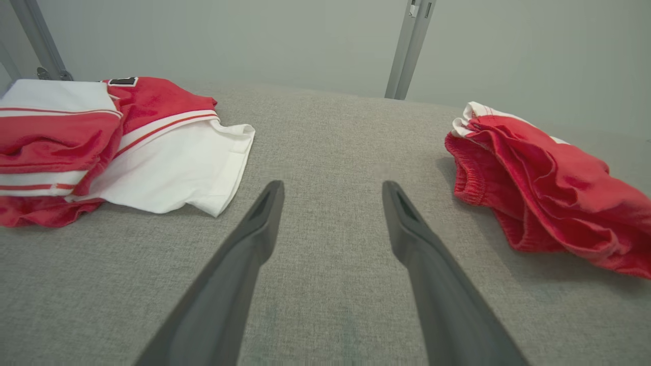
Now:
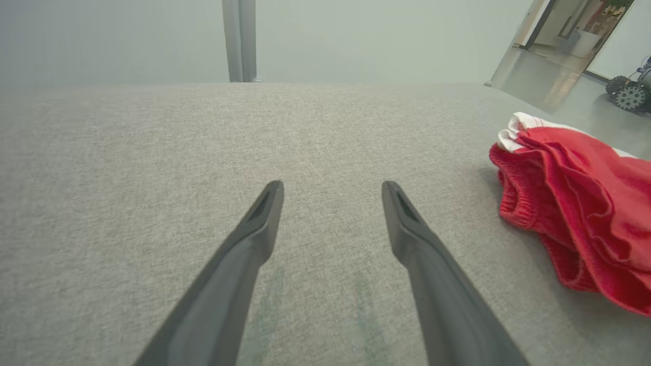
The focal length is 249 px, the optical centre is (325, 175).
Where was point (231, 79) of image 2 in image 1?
[384, 97]
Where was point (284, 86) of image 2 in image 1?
[454, 109]
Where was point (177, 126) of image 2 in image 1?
[394, 123]
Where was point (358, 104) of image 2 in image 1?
hidden
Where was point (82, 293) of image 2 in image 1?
[378, 195]
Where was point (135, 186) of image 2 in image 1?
[386, 152]
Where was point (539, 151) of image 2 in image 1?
moved
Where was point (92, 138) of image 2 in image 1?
[349, 120]
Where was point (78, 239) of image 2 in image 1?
[366, 170]
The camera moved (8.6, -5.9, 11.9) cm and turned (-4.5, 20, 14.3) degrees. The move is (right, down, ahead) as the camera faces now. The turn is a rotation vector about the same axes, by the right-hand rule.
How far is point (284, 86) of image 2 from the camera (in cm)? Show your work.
In image 1: (454, 109)
Lens distortion: small
With the camera's turn undone = (454, 109) rotated by (4.5, -20, -14.3) degrees = (340, 77)
Disparity in x = 340 − 284 = 56 px
Pixels from centre = 340 − 325 = 15 px
Depth = (focal length × move right − pixels from centre × move ahead) ÷ disparity = (249 × 8.6 − 15 × 11.9) ÷ 56 = (2141.4 − 178.5) ÷ 56 = 1962.9 ÷ 56 = 35.1 cm
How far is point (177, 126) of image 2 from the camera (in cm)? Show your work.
In image 1: (394, 123)
Lens distortion: small
With the camera's turn undone = (394, 123) rotated by (4.5, -20, -14.3) degrees = (289, 99)
Disparity in x = 289 − 177 = 112 px
Pixels from centre = 289 − 325 = -36 px
Depth = (focal length × move right − pixels from centre × move ahead) ÷ disparity = (249 × 8.6 − (-36) × 11.9) ÷ 112 = (2141.4 − (-428.4)) ÷ 112 = 2569.8 ÷ 112 = 22.9 cm
